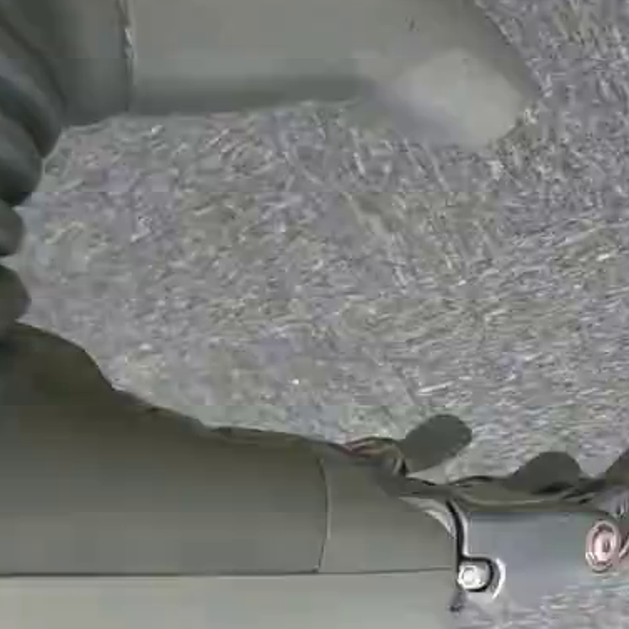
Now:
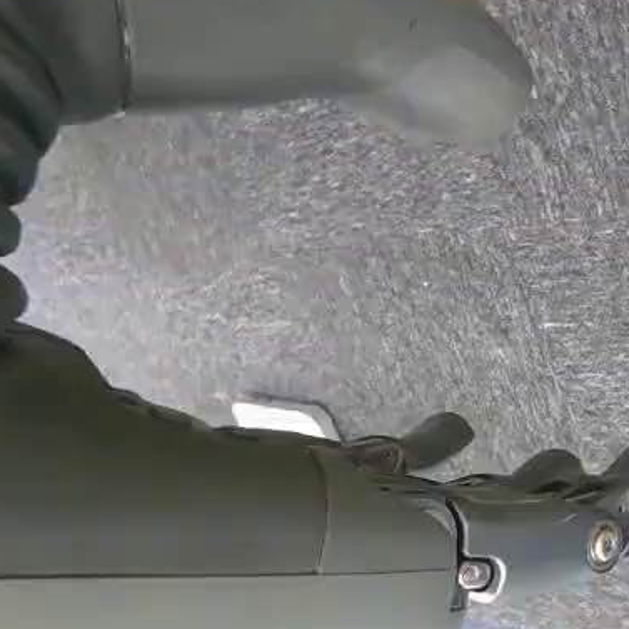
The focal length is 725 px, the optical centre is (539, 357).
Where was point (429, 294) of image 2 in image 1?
[301, 391]
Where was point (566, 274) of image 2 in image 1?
[431, 335]
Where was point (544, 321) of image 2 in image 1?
[420, 387]
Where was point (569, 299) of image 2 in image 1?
[440, 359]
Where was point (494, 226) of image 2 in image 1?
[352, 305]
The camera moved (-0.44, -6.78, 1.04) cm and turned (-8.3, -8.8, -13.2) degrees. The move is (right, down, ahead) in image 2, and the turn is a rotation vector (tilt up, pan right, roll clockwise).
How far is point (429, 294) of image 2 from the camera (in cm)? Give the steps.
Match in image 1: (301, 391)
Lens distortion: small
With the camera's turn undone = (301, 391) rotated by (8.3, 8.8, 13.2) degrees = (428, 246)
Shift in y = 246 - 294 = -48 px
Pixels from centre = 246 - 357 = -111 px
Depth = (focal length × move down - pixels from centre × move ahead) / shift = (725 × (-6.78) - (-111) × 1.04) / (-48) = (-4915.5 - (-115.44)) / (-48) = -4800.06 / (-48) = 100.0 cm
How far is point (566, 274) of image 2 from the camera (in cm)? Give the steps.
Match in image 1: (431, 335)
Lens distortion: small
With the camera's turn undone = (431, 335) rotated by (8.3, 8.8, 13.2) degrees = (562, 219)
Shift in y = 219 - 274 = -55 px
Pixels from centre = 219 - 357 = -138 px
Depth = (focal length × move down - pixels from centre × move ahead) / shift = (725 × (-6.78) - (-138) × 1.04) / (-55) = (-4915.5 - (-143.52)) / (-55) = -4771.98 / (-55) = 86.8 cm
